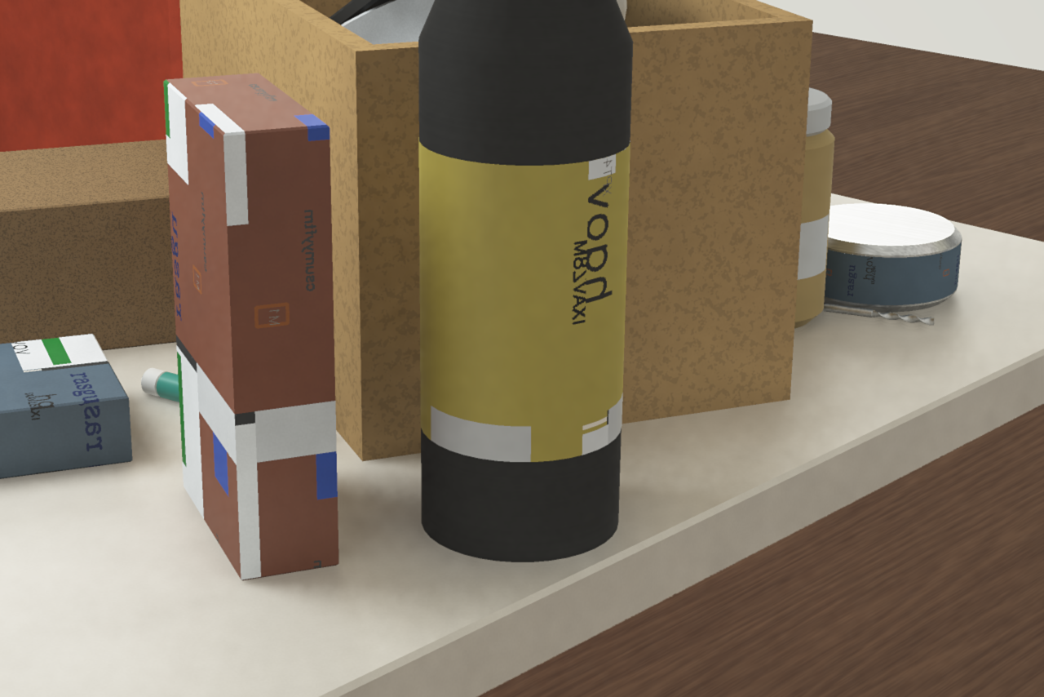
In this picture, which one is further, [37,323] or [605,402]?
[37,323]

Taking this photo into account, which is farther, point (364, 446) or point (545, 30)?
point (364, 446)

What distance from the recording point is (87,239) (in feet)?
3.049

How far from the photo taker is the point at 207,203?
2.302 feet

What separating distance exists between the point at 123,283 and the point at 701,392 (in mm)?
276

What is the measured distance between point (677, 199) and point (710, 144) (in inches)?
1.05

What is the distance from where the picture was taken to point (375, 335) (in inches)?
31.99

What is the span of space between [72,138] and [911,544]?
1257 millimetres

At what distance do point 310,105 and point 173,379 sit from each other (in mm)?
140

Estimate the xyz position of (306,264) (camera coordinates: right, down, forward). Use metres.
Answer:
(-0.074, -0.029, 0.694)

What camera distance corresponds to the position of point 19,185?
3.118ft

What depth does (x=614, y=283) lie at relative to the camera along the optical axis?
2.377 feet

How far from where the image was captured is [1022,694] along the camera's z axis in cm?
237.8

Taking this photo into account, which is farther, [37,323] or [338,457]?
[37,323]

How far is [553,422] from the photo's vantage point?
724mm

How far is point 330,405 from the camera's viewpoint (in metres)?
0.715

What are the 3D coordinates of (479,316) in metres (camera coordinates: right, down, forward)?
(-0.015, -0.011, 0.712)
